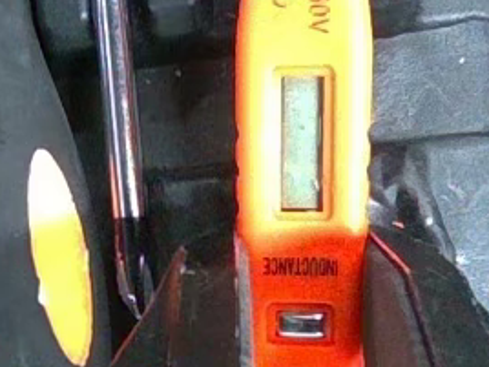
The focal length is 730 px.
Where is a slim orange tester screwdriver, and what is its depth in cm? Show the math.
Position in the image: (303, 121)
Opposite edges: (238, 122), (369, 122)
Apparent size = 369 − 238 = 131 px
True size ≈ 1.6 cm
Distance = focal length × true size / apparent size = 730 × 1.6 / 131 = 8.9 cm
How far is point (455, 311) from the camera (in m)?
0.076
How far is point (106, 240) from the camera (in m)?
0.109
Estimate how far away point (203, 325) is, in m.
0.075
